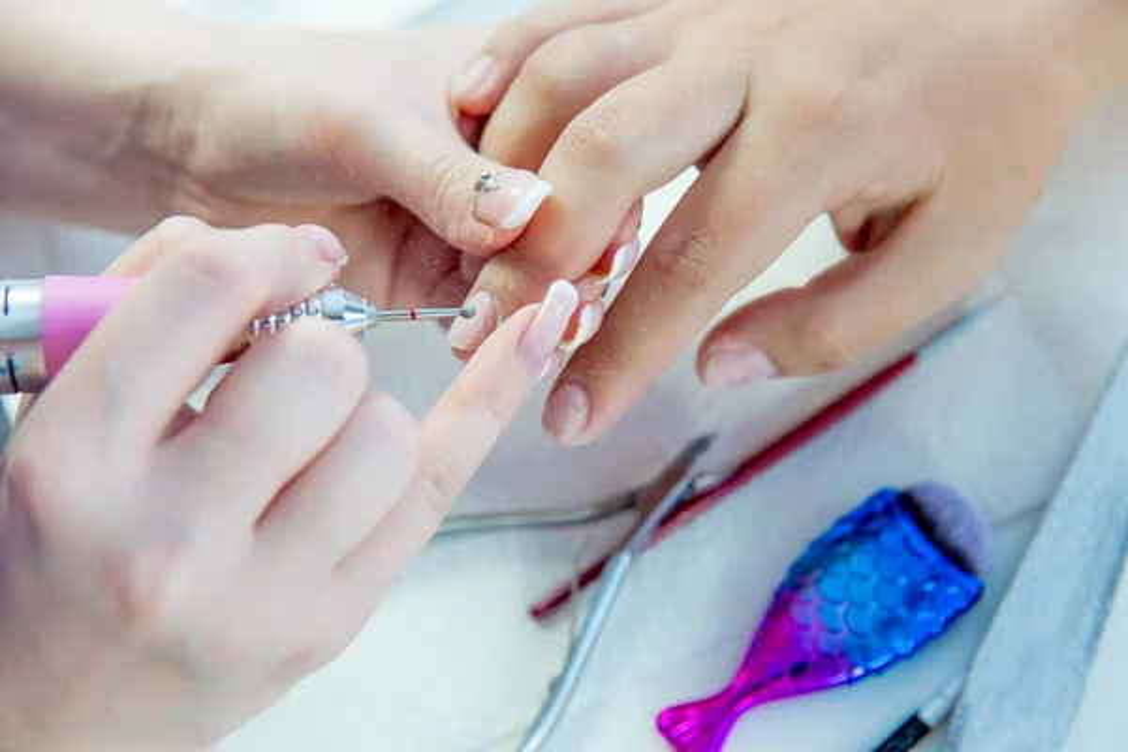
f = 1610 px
Q1. For a two-finger grasp, how wide is the metal drill bit, in millimetres? Just the number.
A1. 2

